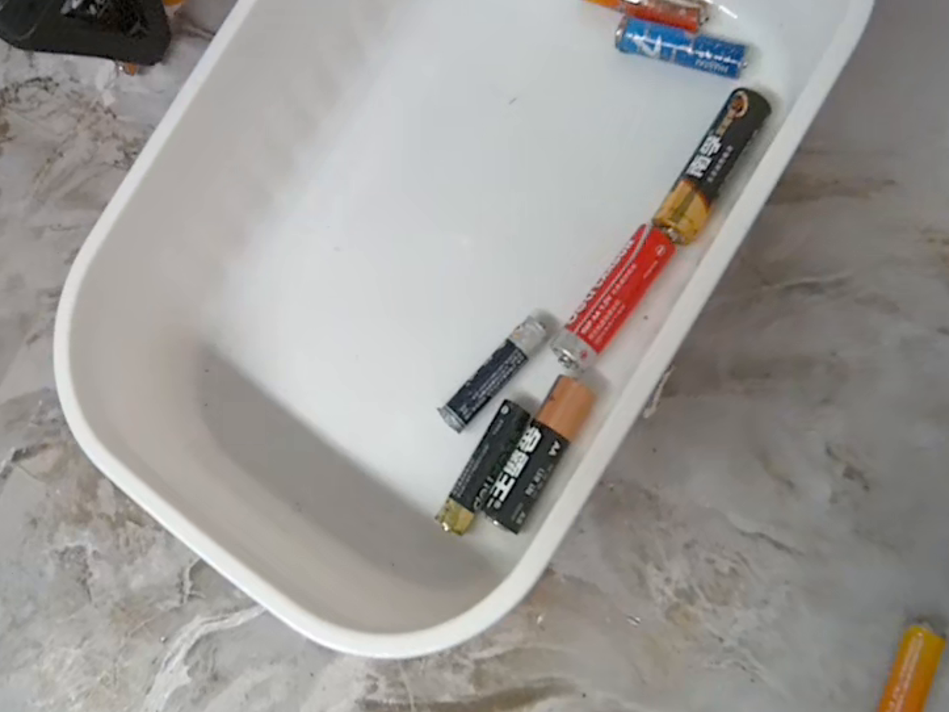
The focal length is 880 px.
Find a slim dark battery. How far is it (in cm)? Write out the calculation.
Location: (456, 514)
Edge pixels: (447, 531), (522, 403)
Size in the image = sqrt((522 - 447)^2 + (531 - 403)^2) = 148 px
Physical size ≈ 4.5 cm
Depth = focal length * physical size / size in the image = 880 * 4.5 / 148 = 26.8 cm
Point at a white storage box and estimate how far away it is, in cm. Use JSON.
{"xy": [412, 153], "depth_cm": 32.0}
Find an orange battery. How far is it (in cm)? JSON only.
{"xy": [920, 645], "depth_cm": 24.2}
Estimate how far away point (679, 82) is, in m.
0.30
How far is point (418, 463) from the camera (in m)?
0.29
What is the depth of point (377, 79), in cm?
33.0
